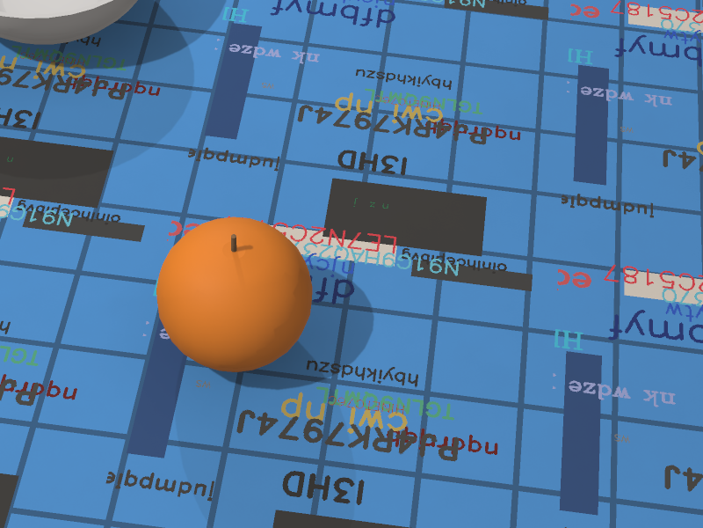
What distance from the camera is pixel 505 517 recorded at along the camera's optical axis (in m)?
0.706

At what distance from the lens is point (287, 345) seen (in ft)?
2.366

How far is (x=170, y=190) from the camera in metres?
0.816

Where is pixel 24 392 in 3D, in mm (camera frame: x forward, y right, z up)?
(734, -157, -62)

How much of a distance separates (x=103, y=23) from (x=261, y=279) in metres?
0.222

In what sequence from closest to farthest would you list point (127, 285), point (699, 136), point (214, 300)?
point (214, 300), point (127, 285), point (699, 136)

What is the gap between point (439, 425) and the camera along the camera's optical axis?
734 mm

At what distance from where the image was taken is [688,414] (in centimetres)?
74.5

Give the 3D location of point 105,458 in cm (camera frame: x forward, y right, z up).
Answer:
(71.4, -11.4, -9.0)

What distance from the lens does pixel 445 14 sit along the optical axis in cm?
90.9

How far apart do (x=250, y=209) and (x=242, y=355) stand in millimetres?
124

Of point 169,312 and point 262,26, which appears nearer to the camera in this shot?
point 169,312

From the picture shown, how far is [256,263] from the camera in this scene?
0.704 metres

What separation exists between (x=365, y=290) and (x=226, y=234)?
0.098 metres

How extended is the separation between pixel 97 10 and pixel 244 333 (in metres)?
0.228

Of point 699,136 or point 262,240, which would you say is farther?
point 699,136

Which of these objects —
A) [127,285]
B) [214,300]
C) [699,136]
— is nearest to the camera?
[214,300]

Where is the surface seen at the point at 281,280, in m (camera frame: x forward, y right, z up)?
(0.706, -0.032, -0.007)

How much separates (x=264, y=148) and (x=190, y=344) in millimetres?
163

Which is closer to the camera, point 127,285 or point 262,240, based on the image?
point 262,240

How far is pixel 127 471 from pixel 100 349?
0.070 metres

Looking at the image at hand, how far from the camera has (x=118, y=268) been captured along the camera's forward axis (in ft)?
2.566

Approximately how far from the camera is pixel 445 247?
0.801 m
